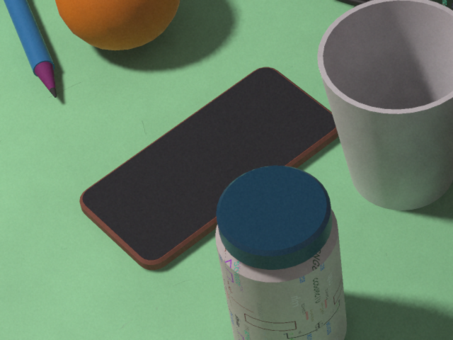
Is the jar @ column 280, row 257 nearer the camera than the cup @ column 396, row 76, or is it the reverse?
the jar
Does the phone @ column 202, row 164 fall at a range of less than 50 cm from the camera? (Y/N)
N
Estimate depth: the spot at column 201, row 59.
approx. 100.6 cm
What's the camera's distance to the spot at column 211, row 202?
approx. 92.2 cm
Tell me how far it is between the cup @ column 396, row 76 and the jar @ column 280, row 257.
approx. 19.1 cm
